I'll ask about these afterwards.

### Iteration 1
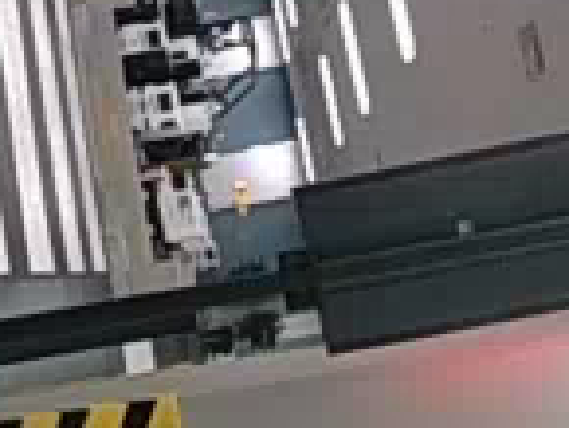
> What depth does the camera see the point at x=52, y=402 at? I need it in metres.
2.50

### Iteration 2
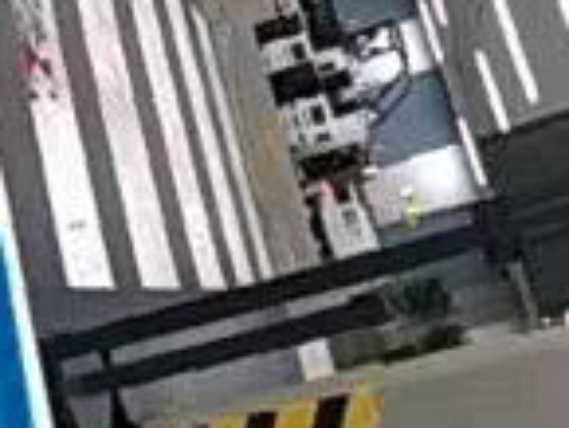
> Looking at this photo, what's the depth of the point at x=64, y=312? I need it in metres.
2.47
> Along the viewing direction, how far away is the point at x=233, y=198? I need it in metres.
5.59
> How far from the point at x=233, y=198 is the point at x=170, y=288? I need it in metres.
2.03
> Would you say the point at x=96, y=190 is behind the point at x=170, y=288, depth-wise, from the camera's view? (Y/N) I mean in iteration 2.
N
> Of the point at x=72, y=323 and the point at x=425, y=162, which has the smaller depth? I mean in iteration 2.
point at x=72, y=323
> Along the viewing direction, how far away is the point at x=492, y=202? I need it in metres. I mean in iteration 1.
1.75
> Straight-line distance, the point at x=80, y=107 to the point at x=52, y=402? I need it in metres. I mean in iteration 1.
4.27
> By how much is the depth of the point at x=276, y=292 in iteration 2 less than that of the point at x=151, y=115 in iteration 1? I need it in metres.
7.52
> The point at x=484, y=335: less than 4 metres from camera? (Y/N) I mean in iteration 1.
Y
